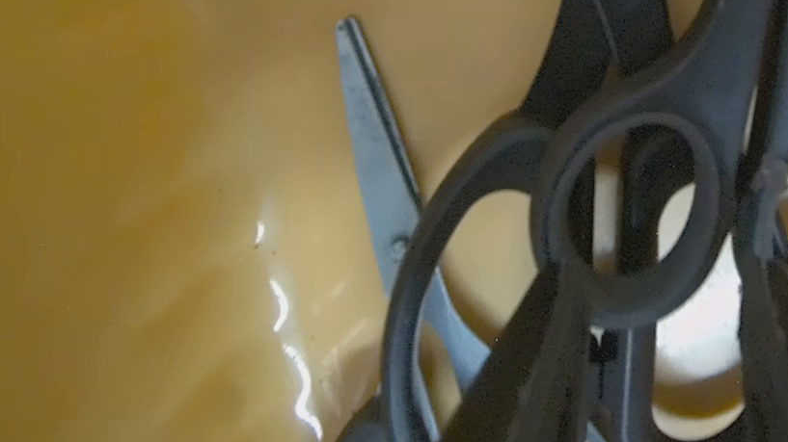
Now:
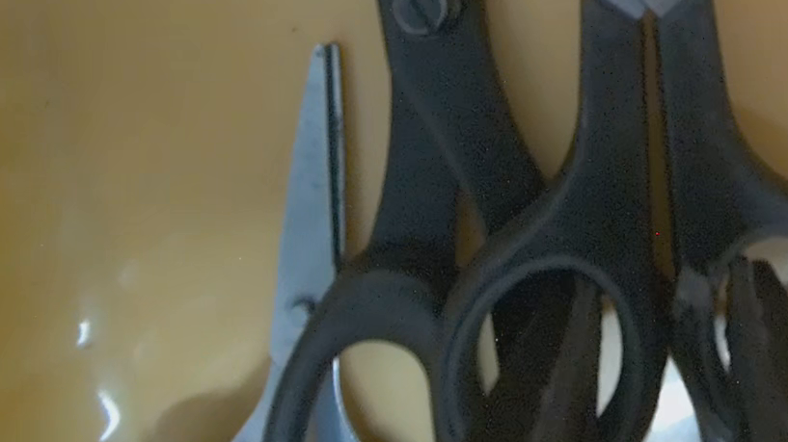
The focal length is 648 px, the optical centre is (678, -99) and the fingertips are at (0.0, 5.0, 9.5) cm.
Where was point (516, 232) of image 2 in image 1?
[643, 83]
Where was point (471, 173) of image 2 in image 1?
[621, 51]
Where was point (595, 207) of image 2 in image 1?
[711, 82]
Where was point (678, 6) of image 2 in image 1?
out of view
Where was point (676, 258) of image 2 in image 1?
[773, 144]
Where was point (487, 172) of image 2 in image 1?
[634, 54]
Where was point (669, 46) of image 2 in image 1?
out of view
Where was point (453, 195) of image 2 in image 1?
[604, 62]
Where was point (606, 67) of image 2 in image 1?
out of view
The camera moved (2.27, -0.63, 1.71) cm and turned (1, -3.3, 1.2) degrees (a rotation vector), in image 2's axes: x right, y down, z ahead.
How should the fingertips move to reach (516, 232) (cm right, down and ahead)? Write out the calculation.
In image 1: (643, 83)
Lens distortion: small
Corrected for the turn = (643, 83) rotated by (-1, 3.3, -1.2) degrees = (684, 95)
Parallax in x = 684 − 516 = 168 px
Pixels from centre = 684 − 678 = 6 px
Depth = (focal length × move right − pixels from centre × move ahead) ÷ parallax = (648 × 2.27 − 6 × 1.71) ÷ 168 = (1470.96 − 10.26) ÷ 168 = 1460.7 ÷ 168 = 8.7 cm
Right of the camera ≈ -2.2 cm
Down from the camera ≈ 4.2 cm
Offset = (right, down, depth) − fingertips = (-2.2, 4.2, 8.7) − (0.0, 5.0, 9.5) = (-2.2, -0.8, -0.8) cm
If I closed now, would that point be between the fingertips? maybe
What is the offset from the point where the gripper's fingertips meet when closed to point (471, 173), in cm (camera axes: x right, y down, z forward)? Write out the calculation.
In image 1: (621, 51)
Lens distortion: small
Corrected for the turn = (621, 51) rotated by (-1, 3.3, -1.2) degrees = (662, 63)
Parallax in x = 662 − 471 = 191 px
Pixels from centre = 662 − 678 = -16 px
Depth = (focal length × move right − pixels from centre × move ahead) ÷ parallax = (648 × 2.27 − (-16) × 1.71) ÷ 191 = (1470.96 − (-27.36)) ÷ 191 = 1498.32 ÷ 191 = 7.8 cm
Right of the camera ≈ -2.5 cm
Down from the camera ≈ 3.1 cm
Offset = (right, down, depth) − fingertips = (-2.5, 3.1, 7.8) − (0.0, 5.0, 9.5) = (-2.5, -1.9, -1.7) cm
If I closed now, would that point be between the fingertips? no
